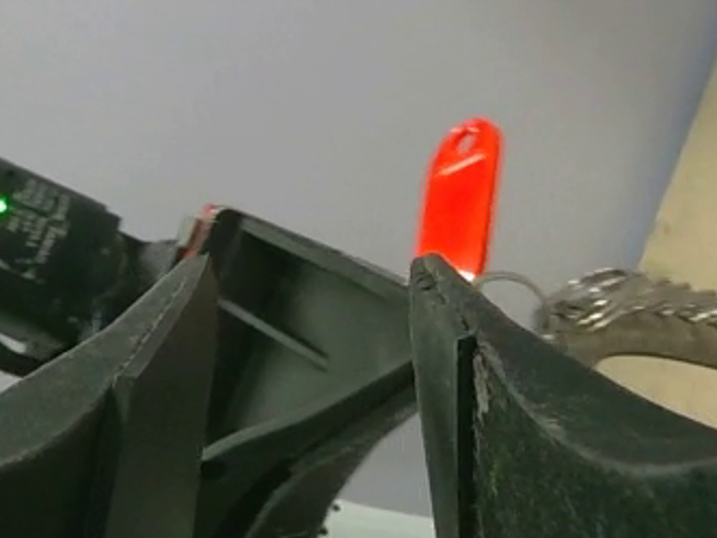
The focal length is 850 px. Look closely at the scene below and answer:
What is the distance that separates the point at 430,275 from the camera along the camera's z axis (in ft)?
0.43

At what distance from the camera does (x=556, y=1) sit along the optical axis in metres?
0.84

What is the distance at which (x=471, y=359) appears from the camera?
0.328 ft

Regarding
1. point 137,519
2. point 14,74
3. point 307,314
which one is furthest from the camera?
point 14,74

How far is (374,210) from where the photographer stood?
82.7 centimetres

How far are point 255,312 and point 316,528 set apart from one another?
0.06 m

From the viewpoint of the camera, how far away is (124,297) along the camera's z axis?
303 millimetres

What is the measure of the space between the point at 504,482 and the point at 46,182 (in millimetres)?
252

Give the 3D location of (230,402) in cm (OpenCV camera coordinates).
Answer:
(-3.5, 3.5, 23.0)

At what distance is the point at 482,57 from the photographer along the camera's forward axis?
32.66 inches

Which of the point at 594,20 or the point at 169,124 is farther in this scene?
the point at 594,20

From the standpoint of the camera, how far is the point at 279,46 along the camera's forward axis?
777 millimetres

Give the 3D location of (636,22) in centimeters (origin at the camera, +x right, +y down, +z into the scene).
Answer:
(28.5, -25.4, 86.5)

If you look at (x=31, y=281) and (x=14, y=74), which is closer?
(x=31, y=281)

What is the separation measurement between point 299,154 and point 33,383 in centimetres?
72.1

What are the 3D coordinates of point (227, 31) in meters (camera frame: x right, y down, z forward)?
(-0.121, -0.220, 0.762)

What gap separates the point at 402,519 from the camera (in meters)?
0.58

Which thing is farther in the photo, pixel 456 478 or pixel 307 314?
pixel 307 314

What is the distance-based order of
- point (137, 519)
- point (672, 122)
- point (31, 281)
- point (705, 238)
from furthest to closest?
point (672, 122)
point (705, 238)
point (31, 281)
point (137, 519)

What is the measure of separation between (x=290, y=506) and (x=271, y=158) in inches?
23.21

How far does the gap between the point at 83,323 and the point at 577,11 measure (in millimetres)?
695

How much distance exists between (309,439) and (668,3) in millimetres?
807

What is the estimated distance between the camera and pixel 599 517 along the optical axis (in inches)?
2.16
